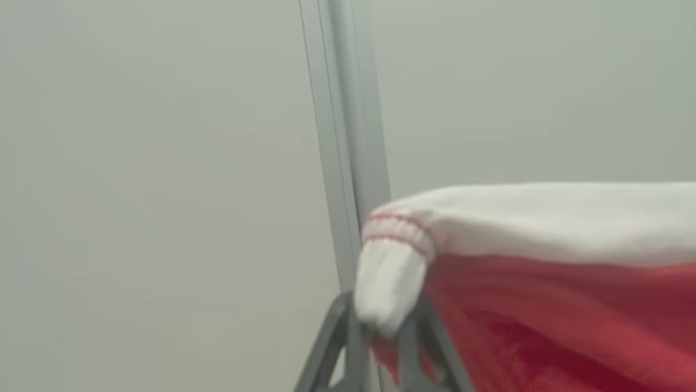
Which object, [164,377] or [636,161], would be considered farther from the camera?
[636,161]

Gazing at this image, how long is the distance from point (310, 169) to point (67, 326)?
248 millimetres

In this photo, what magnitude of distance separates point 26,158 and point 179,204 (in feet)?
0.386

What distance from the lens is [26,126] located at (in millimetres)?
475

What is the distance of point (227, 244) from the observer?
0.532m

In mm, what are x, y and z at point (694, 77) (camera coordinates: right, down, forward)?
(446, -154, 739)

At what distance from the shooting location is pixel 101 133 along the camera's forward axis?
19.56 inches

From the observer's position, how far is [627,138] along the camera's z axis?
27.55 inches

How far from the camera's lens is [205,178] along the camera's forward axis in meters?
0.528

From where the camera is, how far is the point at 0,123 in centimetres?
46.8

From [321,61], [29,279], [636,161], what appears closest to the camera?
[29,279]

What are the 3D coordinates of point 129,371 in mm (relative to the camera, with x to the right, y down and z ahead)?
(-181, 147, 490)

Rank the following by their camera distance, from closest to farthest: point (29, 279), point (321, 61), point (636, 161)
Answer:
point (29, 279) < point (321, 61) < point (636, 161)

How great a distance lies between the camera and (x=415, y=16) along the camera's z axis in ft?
1.990

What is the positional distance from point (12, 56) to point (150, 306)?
21.8cm

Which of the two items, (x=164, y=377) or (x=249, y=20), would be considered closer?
(x=164, y=377)

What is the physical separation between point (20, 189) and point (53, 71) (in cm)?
9.5

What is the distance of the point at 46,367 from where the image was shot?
0.466 m

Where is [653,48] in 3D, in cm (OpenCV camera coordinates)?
(37.6, -18.2, 71.4)

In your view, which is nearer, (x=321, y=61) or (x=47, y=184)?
(x=47, y=184)

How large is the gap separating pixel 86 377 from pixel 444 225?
1.499 feet

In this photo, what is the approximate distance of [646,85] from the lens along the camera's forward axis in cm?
71.0

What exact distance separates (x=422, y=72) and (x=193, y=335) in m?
0.339
